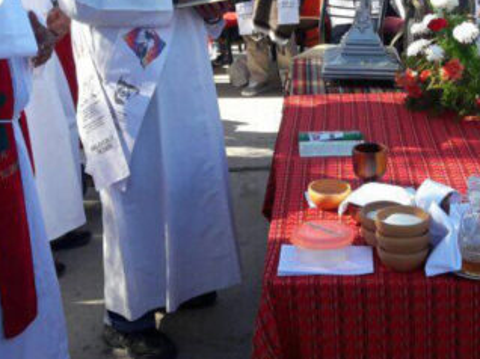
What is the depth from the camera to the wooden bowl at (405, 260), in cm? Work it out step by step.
Edge pixels: (377, 256), (427, 256)
True size parallel to the image plane ≈ 13.1 cm
Size in pixels = 427 − 377 = 50 px
Focal length ≈ 800 px
Depth = focal length × true size ÷ size in pixels = 800 × 13.1 ÷ 50 = 209.6 cm
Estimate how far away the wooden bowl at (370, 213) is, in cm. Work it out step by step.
Edge pixels: (389, 201), (363, 228)
True size parallel to the image plane ≈ 10.8 cm
Size in pixels = √((389 − 363)² + (228 − 201)²) = 37 px
Depth = focal length × true size ÷ size in pixels = 800 × 10.8 ÷ 37 = 233.5 cm
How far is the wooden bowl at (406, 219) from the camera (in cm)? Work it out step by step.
Edge pixels: (374, 221), (431, 221)
True size parallel to the image plane ≈ 14.9 cm
Size in pixels = 431 − 374 = 57 px
Depth = focal length × true size ÷ size in pixels = 800 × 14.9 ÷ 57 = 209.1 cm
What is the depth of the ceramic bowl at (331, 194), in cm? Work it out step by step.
Edge pixels: (305, 193), (350, 193)
True size parallel to the image plane ≈ 13.8 cm
Size in pixels = 350 − 305 = 45 px
Depth = focal length × true size ÷ size in pixels = 800 × 13.8 ÷ 45 = 245.3 cm
